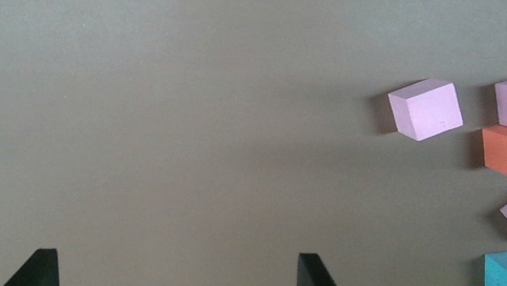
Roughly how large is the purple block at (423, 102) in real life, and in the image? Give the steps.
Real size ≈ 7.3 cm
Edge pixels: (417, 83), (434, 134)
Size in the image = √((434 − 417)² + (134 − 83)²) = 54 px
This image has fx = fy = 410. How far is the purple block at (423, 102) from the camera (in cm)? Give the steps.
Distance from the camera = focal length × real size / size in the image = 410 × 7.3 / 54 = 55.4 cm
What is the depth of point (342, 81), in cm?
58.7
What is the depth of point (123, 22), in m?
0.577
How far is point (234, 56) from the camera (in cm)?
58.3
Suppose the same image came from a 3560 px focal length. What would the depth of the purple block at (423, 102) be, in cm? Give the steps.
Distance from the camera = focal length × real size / size in the image = 3560 × 7.3 / 54 = 481.3 cm
